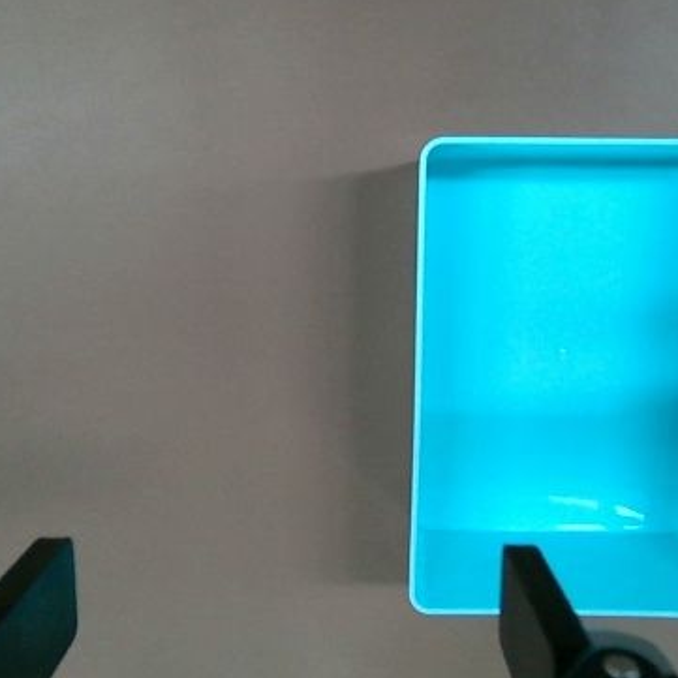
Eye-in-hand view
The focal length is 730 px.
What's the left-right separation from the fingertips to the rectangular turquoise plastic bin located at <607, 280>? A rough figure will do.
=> Something like 22 cm right.
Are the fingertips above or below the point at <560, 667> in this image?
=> The fingertips appear above the point at <560, 667> in the image.
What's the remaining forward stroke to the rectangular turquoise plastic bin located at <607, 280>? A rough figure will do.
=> That'd be 39 cm.
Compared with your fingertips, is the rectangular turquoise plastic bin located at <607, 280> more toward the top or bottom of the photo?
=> The rectangular turquoise plastic bin located at <607, 280> is nearer the top of the photo than the fingertips.
